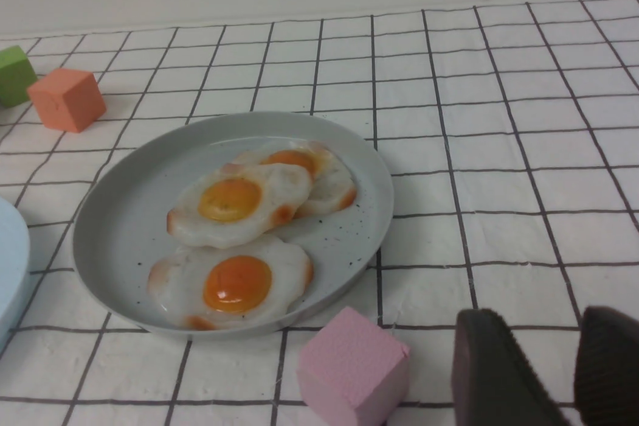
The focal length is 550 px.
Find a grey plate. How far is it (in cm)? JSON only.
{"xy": [121, 241], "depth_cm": 33.4}
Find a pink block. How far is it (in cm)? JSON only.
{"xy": [353, 359], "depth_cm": 22.4}
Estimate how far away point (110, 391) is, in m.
0.262
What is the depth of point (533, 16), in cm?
50.3
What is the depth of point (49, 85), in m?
0.418
